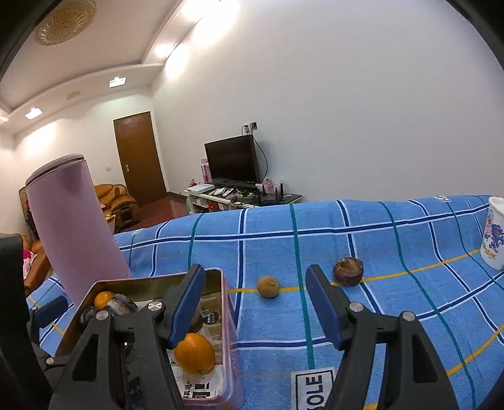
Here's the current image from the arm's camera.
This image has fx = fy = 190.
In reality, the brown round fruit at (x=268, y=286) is 2.7 cm wide.
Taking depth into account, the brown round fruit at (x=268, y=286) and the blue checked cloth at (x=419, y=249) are 24.0 cm apart.
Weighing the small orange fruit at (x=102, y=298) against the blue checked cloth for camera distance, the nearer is the small orange fruit.
